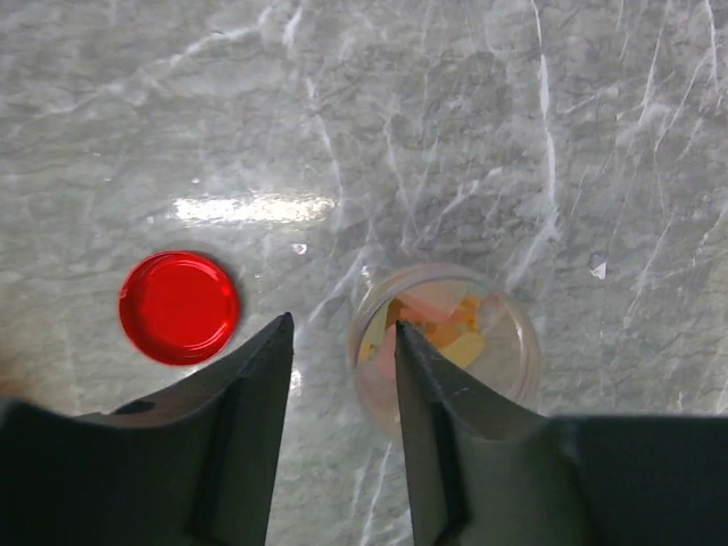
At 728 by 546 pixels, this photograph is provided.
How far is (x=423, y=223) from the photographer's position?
0.255 m

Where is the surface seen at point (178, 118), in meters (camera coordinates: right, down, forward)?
(-0.101, -0.086, 0.243)

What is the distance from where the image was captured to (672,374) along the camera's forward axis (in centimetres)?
27.2

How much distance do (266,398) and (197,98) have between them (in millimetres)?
199

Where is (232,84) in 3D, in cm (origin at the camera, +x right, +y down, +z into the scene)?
(-7.1, -10.5, 24.2)

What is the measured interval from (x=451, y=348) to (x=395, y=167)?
0.424ft

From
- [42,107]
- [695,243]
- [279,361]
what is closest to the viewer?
[279,361]

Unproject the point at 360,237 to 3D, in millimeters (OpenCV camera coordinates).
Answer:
(-1, -22, 255)

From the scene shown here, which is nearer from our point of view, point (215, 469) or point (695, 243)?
point (215, 469)

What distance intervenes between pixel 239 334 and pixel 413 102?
165 mm

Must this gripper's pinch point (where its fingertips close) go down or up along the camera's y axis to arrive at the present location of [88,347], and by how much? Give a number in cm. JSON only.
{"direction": "down", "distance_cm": 2.4}

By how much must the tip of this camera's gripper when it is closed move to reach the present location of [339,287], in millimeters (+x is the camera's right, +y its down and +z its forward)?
(-7, -11, 109)

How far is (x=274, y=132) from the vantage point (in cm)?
24.6

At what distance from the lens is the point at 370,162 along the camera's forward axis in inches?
9.84

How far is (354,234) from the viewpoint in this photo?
0.255 meters

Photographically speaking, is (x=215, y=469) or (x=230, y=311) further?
(x=230, y=311)

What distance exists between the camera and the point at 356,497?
274mm

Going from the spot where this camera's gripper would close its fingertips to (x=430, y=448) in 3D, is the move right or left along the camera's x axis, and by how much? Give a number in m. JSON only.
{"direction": "right", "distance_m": 0.017}

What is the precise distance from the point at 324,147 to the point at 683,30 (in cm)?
21.1

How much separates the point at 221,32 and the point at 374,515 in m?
0.296

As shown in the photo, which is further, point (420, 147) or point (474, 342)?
point (420, 147)

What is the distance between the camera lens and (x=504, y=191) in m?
0.255

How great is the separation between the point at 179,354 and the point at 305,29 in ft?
0.639

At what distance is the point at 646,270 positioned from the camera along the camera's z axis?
0.864 feet

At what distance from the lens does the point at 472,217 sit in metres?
0.256

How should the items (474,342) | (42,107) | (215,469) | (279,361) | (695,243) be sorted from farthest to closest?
(695,243) → (42,107) → (474,342) → (279,361) → (215,469)

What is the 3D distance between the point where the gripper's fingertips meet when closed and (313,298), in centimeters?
11.1
